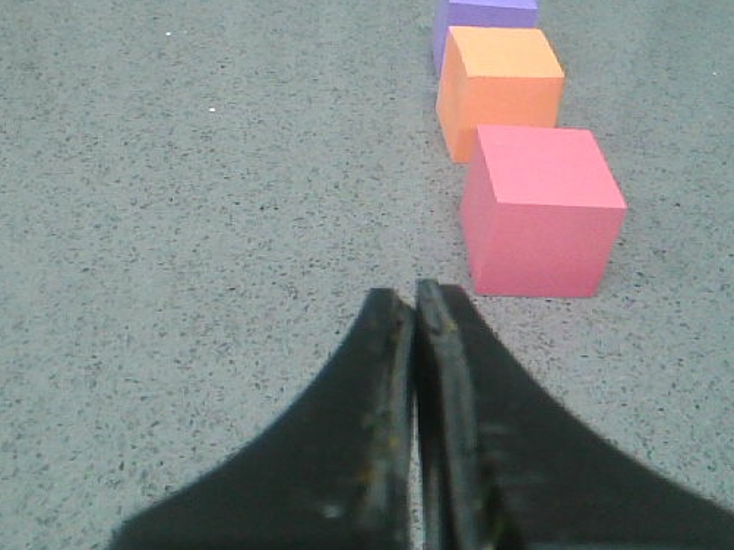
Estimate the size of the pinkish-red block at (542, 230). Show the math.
True span ≈ 8.3 cm
Endpoints: (539, 296), (548, 128)
Apparent span = √((548 − 539)² + (296 − 128)²) = 168 px
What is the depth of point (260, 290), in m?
0.337
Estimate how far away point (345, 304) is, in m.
0.336
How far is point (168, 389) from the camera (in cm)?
29.0
